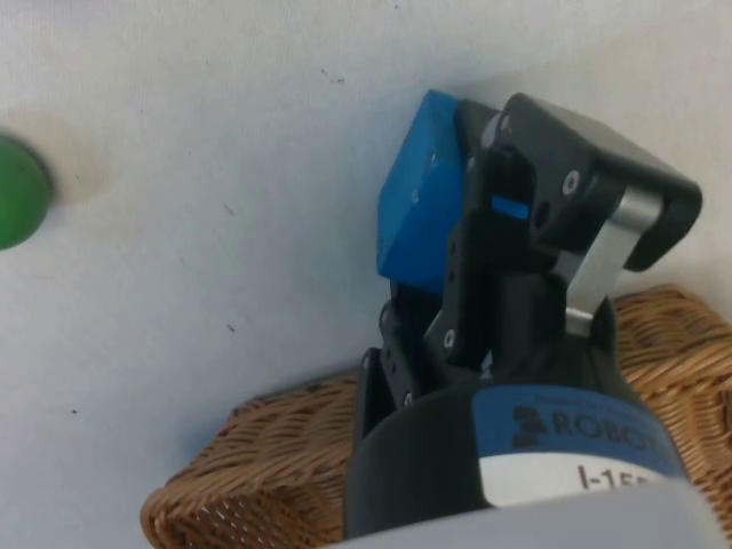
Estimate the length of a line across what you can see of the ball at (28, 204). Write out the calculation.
True size ~ 3.7 cm
Endpoints: (28, 144), (28, 238)
Apparent size = 238 - 144 = 94 px
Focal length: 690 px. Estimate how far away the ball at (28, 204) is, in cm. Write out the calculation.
Depth = focal length * true size / apparent size = 690 * 3.7 / 94 = 27.2 cm
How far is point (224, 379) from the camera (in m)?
0.355
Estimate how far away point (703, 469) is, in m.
0.372
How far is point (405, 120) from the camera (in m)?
0.254
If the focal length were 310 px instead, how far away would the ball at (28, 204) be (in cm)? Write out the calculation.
Depth = focal length * true size / apparent size = 310 * 3.7 / 94 = 12.2 cm
